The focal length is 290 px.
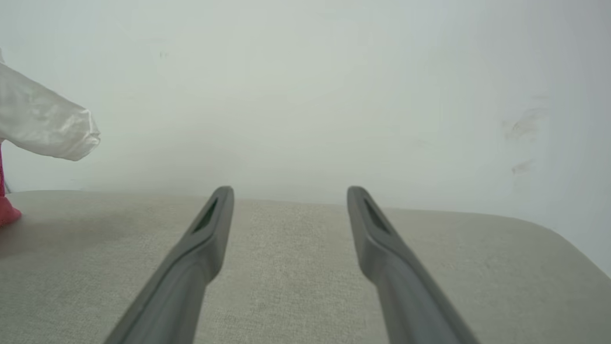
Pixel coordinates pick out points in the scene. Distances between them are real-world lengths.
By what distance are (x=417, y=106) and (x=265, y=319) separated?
0.491 meters

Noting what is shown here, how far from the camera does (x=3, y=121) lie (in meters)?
0.263

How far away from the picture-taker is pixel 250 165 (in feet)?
2.229

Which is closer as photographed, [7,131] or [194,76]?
[7,131]

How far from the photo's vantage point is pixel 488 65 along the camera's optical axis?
0.547 m

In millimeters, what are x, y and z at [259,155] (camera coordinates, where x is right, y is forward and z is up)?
(-107, 667, 39)

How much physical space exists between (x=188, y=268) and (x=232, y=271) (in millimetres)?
291

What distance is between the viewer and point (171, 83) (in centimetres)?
62.4

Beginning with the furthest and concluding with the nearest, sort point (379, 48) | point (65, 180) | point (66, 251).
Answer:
point (65, 180)
point (379, 48)
point (66, 251)

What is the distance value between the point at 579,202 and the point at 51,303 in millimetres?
943

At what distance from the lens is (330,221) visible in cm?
45.3

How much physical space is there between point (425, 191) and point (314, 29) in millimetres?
419

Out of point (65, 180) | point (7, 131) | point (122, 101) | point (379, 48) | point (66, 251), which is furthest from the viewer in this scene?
point (65, 180)

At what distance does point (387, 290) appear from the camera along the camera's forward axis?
7.5 centimetres

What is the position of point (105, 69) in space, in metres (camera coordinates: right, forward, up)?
(-0.464, 0.630, 0.239)

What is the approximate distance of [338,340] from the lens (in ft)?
0.874

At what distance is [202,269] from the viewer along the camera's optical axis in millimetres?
77

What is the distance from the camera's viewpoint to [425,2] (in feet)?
1.718

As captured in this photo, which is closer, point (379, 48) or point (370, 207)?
point (370, 207)

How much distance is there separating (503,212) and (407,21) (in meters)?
0.461

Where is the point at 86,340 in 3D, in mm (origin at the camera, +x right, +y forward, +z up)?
(-215, 256, -166)

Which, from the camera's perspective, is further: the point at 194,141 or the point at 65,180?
the point at 65,180

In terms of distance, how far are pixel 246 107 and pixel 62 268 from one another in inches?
17.12
